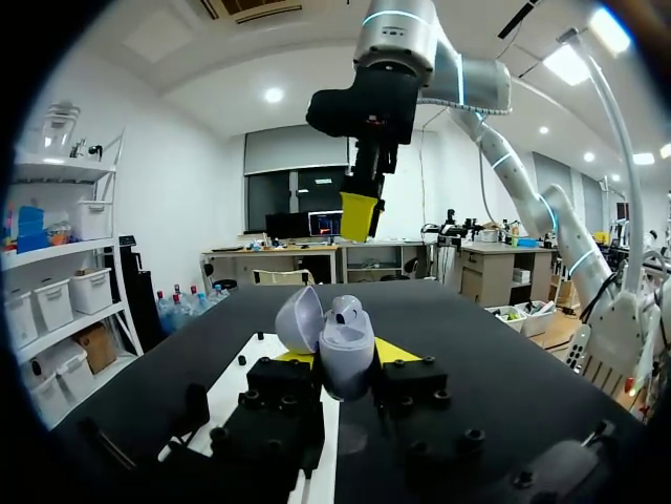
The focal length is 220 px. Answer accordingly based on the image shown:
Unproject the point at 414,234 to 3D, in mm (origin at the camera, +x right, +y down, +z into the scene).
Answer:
(917, -290, 2831)

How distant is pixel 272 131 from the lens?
283.2 cm

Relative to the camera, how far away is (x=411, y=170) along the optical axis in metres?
2.784

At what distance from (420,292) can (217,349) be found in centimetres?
52.3

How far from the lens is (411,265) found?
6.461ft

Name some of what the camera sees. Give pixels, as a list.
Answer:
- case (344,340)

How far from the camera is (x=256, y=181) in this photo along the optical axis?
9.889 ft

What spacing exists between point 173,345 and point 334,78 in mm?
2447

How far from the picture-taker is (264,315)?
0.458 meters

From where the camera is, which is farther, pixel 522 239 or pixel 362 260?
pixel 362 260

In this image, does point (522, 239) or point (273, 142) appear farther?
point (273, 142)

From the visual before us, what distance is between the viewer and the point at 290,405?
6.0 centimetres

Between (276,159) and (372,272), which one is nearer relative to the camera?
(372,272)

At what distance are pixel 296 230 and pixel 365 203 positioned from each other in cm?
262.0

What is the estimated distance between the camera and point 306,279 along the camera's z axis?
1541mm

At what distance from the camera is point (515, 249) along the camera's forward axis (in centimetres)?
155.7

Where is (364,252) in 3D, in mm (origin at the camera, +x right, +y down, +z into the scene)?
(233, -50, 2754)

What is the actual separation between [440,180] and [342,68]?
1.949 m
